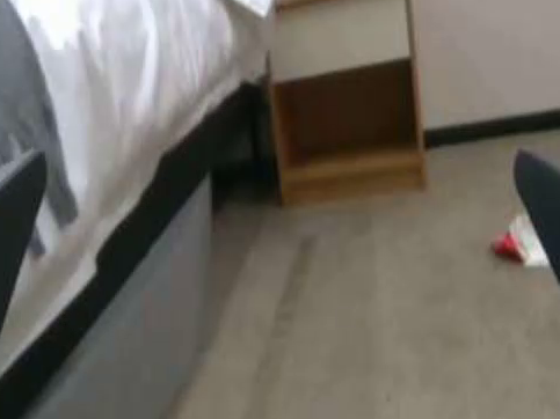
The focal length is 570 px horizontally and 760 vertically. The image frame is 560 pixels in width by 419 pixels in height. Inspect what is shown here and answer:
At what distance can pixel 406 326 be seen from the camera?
101.4 centimetres

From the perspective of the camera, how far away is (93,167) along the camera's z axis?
2.054 ft

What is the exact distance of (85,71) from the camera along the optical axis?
2.112ft

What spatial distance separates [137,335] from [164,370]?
0.11 meters

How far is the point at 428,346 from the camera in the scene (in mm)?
959

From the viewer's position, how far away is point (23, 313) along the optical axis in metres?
0.50

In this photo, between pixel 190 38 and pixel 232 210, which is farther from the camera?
pixel 232 210

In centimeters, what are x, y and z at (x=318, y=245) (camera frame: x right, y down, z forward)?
(8.7, 6.3, 137.0)

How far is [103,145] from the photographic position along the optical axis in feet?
2.22

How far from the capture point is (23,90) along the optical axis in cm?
53.4

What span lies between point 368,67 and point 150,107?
2.798 feet

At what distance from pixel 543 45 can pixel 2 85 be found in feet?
5.34

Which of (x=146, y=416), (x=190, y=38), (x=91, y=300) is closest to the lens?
(x=91, y=300)

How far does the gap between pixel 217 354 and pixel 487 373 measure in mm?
449

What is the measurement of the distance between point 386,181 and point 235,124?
1.418 ft

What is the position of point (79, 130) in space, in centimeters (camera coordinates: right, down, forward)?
(-22.2, -6.6, 60.4)

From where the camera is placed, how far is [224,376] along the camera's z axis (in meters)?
0.98

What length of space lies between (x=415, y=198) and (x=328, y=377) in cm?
69.2

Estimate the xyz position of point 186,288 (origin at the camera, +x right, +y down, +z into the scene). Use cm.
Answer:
(-16.9, 10.5, 100.2)

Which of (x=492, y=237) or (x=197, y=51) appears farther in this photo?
(x=492, y=237)

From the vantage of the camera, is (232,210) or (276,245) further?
(232,210)

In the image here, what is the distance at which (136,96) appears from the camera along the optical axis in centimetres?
77.1

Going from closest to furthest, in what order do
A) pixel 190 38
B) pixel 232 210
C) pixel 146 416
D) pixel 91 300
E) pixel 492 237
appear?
pixel 91 300 < pixel 146 416 < pixel 190 38 < pixel 492 237 < pixel 232 210
